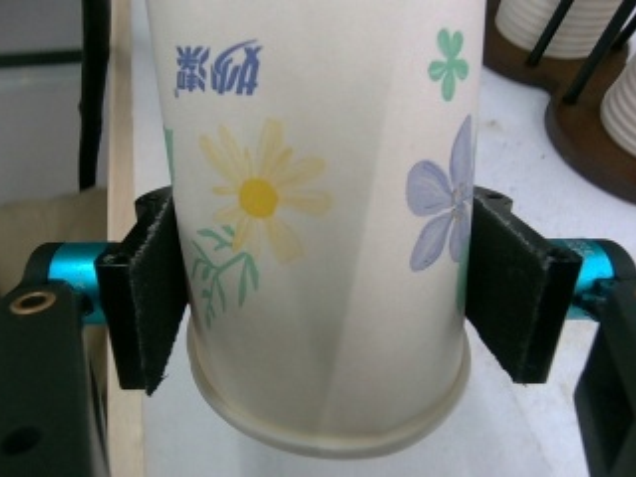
Q: Tell me how far into the scene point 54,231 sits, measured from the camera. [mm] Leave out the unit.
A: 310
Q: distance from camera to point 567,189? [mm] Leave out the unit.
A: 239
Q: What's the camera's distance to point 152,227? [mm] Leave out the unit.
A: 82
Q: How far off is point 444,144 from whoever took this picture? [mm] Leave out the unit.
A: 76
Q: Estimate the camera's range to point 229,26. [mm] Leave out the unit.
A: 66
